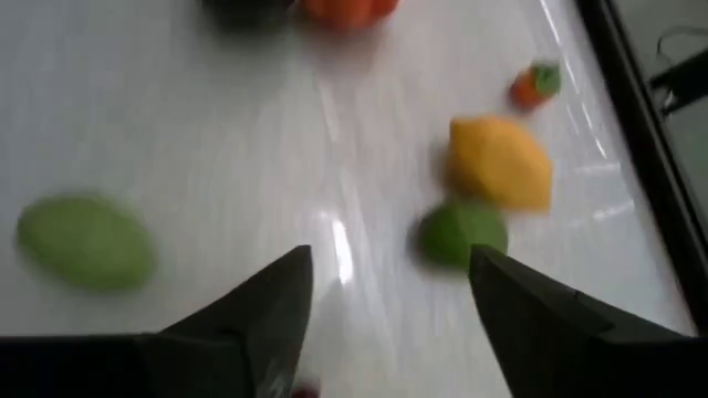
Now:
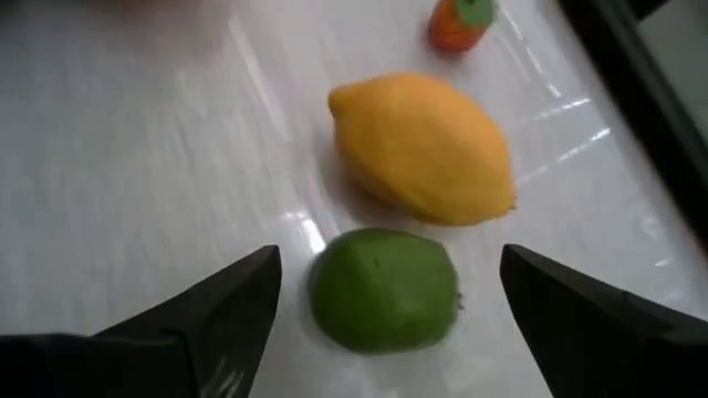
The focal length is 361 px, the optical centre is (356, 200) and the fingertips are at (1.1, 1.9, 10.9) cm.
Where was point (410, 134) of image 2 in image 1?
[499, 155]
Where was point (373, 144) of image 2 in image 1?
[476, 157]
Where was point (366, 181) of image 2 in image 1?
[465, 176]
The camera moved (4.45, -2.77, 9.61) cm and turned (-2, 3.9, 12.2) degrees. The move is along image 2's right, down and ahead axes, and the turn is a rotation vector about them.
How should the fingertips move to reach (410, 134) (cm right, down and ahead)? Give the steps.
In image 1: (499, 155)
Lens distortion: small
Corrected for the turn = (499, 155) rotated by (2, -3.9, -12.2) degrees = (459, 117)
Parallax in x = 459 - 410 = 49 px
Pixels from centre = 459 - 356 = 103 px
Depth = (focal length * move right - pixels from centre * move ahead) / parallax = (361 * 4.45 - 103 * 9.61) / 49 = (1606.45 - 989.83) / 49 = 616.62 / 49 = 12.6 cm
Right of the camera = (x - centre x) * depth / focal length = (410 - 356) * 12.6 / 361 = 1.9 cm
Down from the camera = (y - centre y) * depth / focal length = (134 - 200) * 12.6 / 361 = -2.3 cm
Offset = (right, down, depth) - fingertips = (1.9, -2.3, 12.6) - (1.1, 1.9, 10.9) = (0.8, -4.2, 1.7) cm
Between the fingers? no
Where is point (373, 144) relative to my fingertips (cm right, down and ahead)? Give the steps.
In image 1: (476, 157)
Lens distortion: small
Corrected for the turn = (476, 157) rotated by (2, -3.9, -12.2) degrees = (437, 124)
Parallax in x = 437 - 373 = 64 px
Pixels from centre = 437 - 356 = 81 px
Depth = (focal length * move right - pixels from centre * move ahead) / parallax = (361 * 4.45 - 81 * 9.61) / 64 = (1606.45 - 778.41) / 64 = 828.04 / 64 = 12.9 cm
Right of the camera = (x - centre x) * depth / focal length = (373 - 356) * 12.9 / 361 = 0.6 cm
Down from the camera = (y - centre y) * depth / focal length = (144 - 200) * 12.9 / 361 = -2.0 cm
Offset = (right, down, depth) - fingertips = (0.6, -2.0, 12.9) - (1.1, 1.9, 10.9) = (-0.5, -3.9, 2.0) cm
Between the fingers? no
